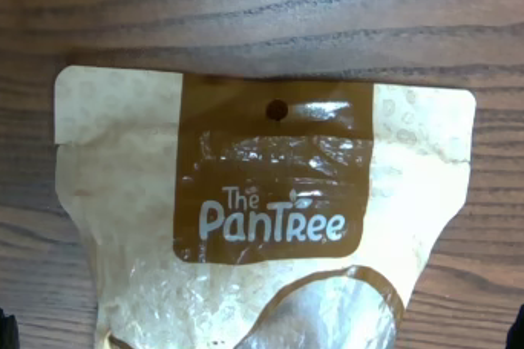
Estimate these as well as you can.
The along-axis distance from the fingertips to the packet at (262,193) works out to 7.9 cm.
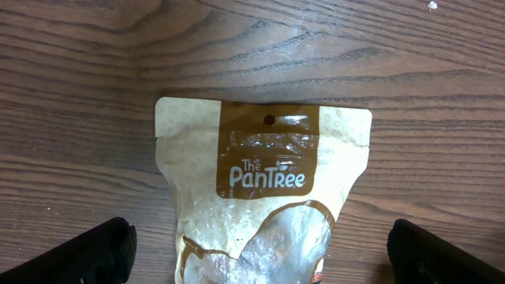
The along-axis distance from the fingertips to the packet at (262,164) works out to 7.8 cm.
